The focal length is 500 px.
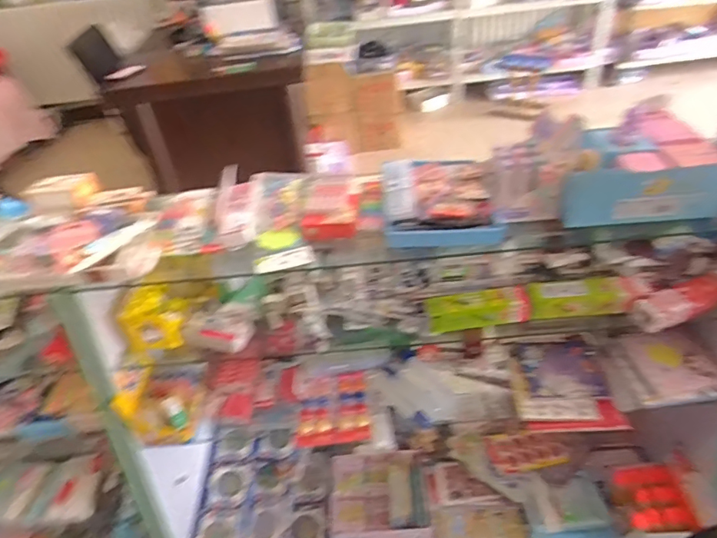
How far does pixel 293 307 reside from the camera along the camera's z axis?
950 millimetres

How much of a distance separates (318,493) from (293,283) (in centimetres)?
65.4

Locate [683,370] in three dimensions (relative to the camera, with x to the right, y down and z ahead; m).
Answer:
(0.645, 0.202, 0.994)

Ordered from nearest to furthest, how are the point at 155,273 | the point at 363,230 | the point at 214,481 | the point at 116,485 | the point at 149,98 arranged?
1. the point at 363,230
2. the point at 155,273
3. the point at 116,485
4. the point at 214,481
5. the point at 149,98

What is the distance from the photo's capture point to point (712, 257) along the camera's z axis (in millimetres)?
941

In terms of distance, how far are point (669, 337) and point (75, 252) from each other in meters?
1.145

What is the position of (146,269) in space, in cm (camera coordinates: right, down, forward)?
(-36.3, 0.1, 84.6)

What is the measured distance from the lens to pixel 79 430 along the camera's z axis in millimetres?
1072

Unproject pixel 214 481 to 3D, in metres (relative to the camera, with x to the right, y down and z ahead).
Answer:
(-0.391, 0.577, 1.346)

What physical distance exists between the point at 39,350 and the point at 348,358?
2.495 ft

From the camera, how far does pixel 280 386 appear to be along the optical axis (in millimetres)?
1063

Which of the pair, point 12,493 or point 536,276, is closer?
point 536,276

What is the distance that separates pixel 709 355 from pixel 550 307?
0.373m

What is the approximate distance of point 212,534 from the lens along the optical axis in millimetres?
1236

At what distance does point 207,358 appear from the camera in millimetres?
1063

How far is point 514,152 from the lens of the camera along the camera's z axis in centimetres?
90.1

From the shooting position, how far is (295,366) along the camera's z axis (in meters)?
1.078

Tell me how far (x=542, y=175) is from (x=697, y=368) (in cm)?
53.3

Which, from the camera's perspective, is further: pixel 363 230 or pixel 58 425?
pixel 58 425

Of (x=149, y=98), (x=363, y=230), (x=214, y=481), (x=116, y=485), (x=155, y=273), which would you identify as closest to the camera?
(x=363, y=230)

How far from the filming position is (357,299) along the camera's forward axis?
952mm

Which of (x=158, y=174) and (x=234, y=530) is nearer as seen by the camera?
(x=234, y=530)

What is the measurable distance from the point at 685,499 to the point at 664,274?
0.603 m
